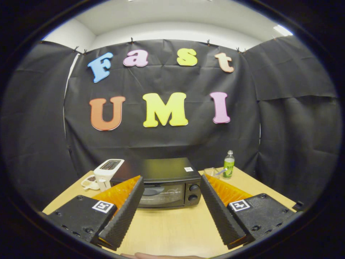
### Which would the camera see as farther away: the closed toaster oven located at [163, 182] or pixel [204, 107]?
pixel [204, 107]

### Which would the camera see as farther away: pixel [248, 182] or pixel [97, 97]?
pixel [97, 97]

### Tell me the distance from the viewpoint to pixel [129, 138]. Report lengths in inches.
33.2

